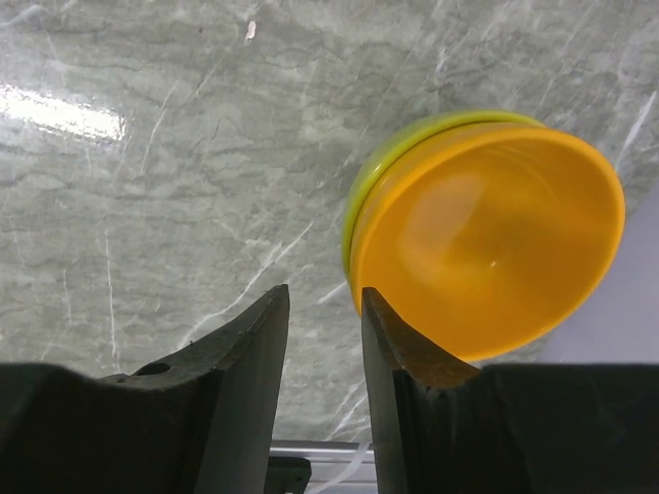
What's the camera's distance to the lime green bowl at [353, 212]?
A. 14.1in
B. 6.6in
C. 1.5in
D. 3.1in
B.
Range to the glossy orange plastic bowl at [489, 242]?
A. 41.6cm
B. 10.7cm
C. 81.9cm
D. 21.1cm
D.
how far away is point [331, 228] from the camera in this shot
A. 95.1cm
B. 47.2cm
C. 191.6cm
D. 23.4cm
D.
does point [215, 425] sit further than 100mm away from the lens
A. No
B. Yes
A.
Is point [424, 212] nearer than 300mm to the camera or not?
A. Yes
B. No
A.
